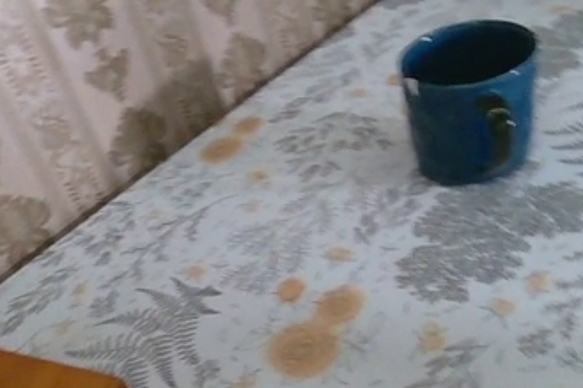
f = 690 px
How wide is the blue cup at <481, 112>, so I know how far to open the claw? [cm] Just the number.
8.0

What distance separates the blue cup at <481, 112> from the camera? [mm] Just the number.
444

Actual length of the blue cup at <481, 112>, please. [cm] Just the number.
11.6

